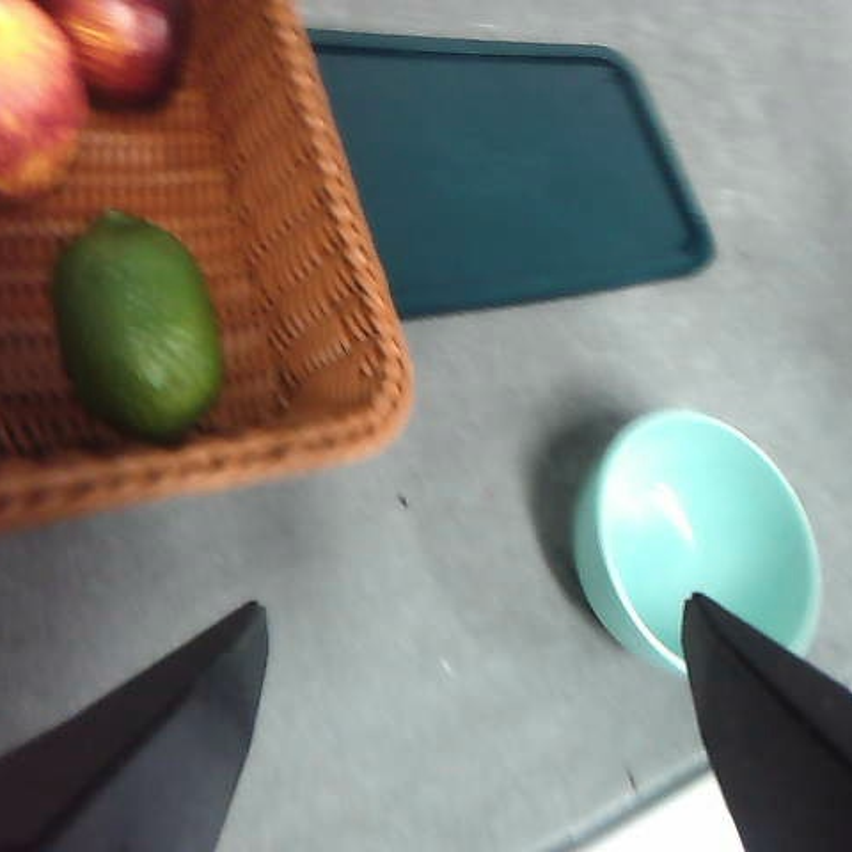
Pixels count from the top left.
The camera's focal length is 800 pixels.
The brown woven wicker basket at (313, 265) is positioned to the gripper's left.
Measured along the approach axis, the fingertips are short of the brown woven wicker basket at (313, 265) by 22.8 cm.
